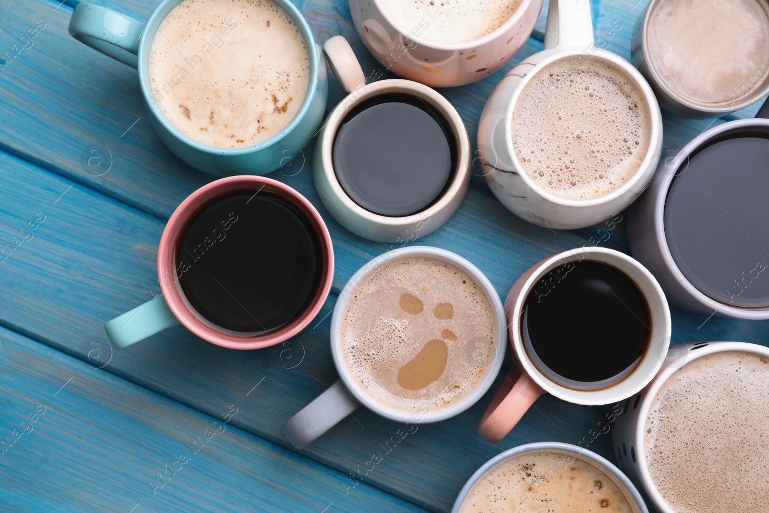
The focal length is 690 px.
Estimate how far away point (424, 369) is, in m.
0.354
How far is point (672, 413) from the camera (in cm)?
35.1
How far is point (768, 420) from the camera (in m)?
0.352
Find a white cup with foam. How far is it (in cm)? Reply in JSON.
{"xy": [358, 395], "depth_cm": 33.3}
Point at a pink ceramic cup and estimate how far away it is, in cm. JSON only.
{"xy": [174, 294], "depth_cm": 32.4}
